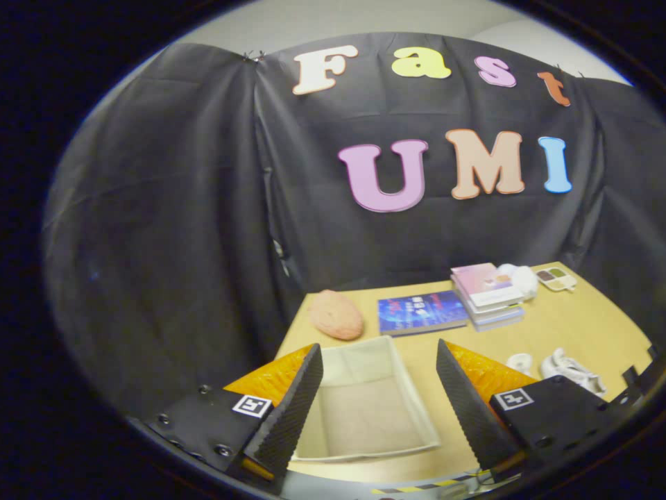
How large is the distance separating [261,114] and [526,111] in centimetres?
116.2

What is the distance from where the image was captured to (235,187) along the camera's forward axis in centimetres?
79.9

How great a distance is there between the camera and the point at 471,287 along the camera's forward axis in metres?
0.574

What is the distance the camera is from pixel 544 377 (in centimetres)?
25.4

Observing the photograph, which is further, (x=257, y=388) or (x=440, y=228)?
(x=440, y=228)

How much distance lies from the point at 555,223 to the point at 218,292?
1437mm

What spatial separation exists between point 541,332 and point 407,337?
0.403 m

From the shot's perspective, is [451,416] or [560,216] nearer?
[451,416]

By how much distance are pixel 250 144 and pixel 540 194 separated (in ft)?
4.136

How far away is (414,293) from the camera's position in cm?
75.3

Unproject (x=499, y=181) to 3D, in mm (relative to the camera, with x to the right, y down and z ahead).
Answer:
(643, -331, 694)

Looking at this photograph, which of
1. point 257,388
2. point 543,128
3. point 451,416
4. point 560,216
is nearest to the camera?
point 257,388

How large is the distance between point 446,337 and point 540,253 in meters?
0.719

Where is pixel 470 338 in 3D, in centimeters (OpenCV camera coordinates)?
(35.4, 27.4, 48.2)

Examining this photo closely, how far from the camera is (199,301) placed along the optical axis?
2.157 ft

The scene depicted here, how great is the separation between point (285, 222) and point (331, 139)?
44.3cm

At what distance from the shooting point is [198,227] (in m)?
0.667

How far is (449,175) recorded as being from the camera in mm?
747

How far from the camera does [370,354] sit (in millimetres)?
421

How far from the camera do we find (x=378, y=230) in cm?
90.8

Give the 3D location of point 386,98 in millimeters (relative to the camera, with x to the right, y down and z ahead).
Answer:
(167, -690, 688)

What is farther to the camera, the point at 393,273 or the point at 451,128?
the point at 393,273

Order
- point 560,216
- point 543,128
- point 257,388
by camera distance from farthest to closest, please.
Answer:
point 560,216 > point 543,128 > point 257,388
